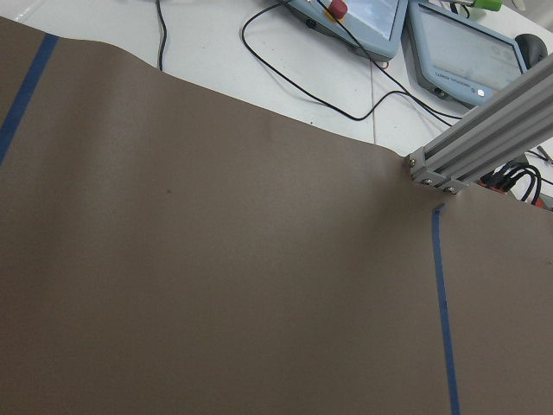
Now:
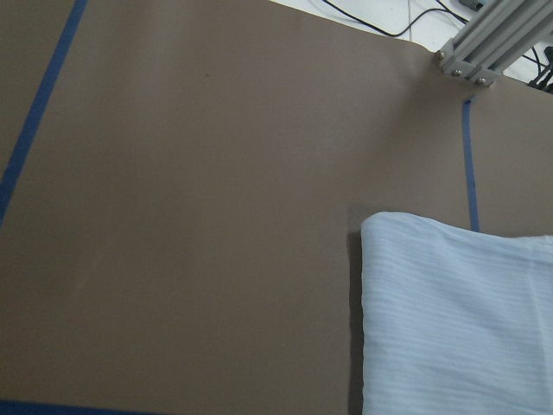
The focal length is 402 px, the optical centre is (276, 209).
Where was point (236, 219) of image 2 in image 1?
[196, 374]
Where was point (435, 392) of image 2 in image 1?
out of view
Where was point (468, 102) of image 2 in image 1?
[438, 212]
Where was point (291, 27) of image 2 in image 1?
[261, 130]
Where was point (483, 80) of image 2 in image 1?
[451, 189]
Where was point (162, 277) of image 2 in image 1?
out of view
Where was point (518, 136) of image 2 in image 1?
[484, 245]
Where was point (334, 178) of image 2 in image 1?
[306, 310]
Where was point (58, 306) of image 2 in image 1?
out of view
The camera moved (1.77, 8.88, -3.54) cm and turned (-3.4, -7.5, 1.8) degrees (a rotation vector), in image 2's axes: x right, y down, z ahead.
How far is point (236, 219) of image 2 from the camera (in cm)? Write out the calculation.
Match in image 1: (196, 374)
Lens distortion: small
Corrected for the turn = (196, 374) rotated by (3.4, 7.5, -1.8) degrees = (255, 346)
Shift in y = 346 - 219 = 127 px
Pixels from centre = 346 - 209 = 137 px
Depth = (focal length · move down - pixels from centre · move ahead) / shift = (402 · 8.88 - 137 · (-3.54)) / 127 = (3569.76 - (-484.98)) / 127 = 4054.74 / 127 = 31.9 cm
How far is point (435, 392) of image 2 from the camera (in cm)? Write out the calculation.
Match in image 1: out of view, so can't triangulate
Depth ≈ 31.5 cm
